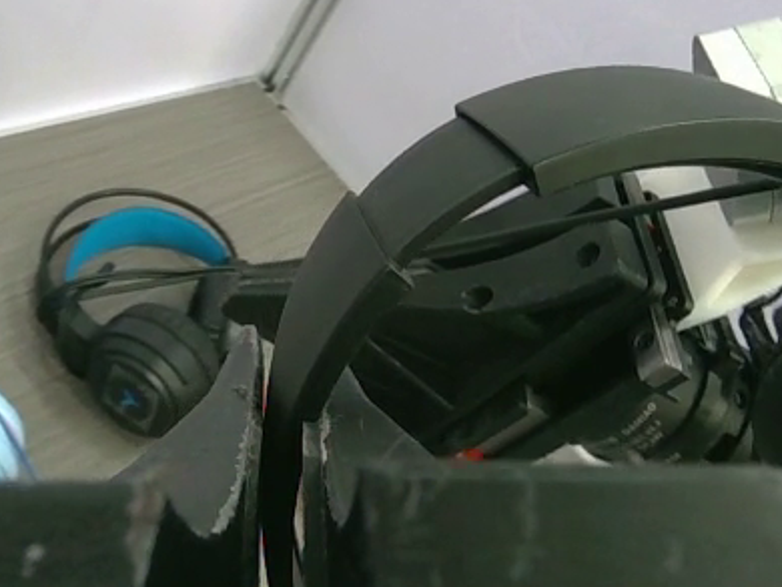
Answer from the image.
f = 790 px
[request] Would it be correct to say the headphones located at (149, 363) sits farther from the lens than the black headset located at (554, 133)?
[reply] yes
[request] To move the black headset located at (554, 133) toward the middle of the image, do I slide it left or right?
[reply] left
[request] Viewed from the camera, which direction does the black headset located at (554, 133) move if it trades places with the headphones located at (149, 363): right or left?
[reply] left
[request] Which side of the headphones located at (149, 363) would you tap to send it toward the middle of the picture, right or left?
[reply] left
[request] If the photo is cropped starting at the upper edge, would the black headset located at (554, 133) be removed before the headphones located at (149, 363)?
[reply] yes
